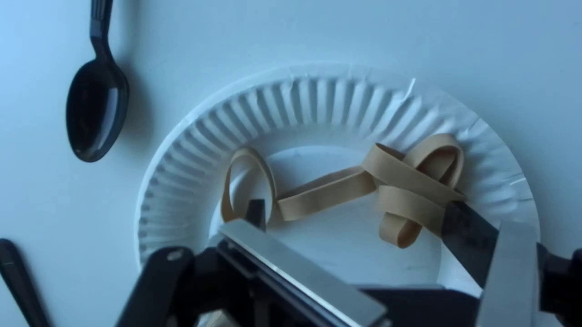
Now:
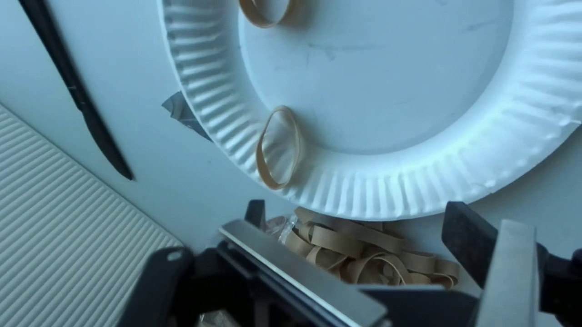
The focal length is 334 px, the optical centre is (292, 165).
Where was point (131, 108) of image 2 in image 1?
out of view
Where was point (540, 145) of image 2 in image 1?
out of view
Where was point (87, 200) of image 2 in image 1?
out of view
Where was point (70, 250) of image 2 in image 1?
out of view
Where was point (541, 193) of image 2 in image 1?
out of view
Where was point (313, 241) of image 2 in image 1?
out of view
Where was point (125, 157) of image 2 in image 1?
out of view
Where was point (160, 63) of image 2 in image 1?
hidden
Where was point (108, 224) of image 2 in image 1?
out of view
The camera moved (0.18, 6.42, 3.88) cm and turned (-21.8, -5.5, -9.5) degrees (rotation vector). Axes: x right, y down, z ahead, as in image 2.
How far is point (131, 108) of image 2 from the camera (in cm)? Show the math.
In image 1: out of view, so can't triangulate
Depth: about 27.0 cm
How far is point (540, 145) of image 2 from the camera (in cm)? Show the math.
In image 1: out of view, so can't triangulate
Depth: about 17.4 cm
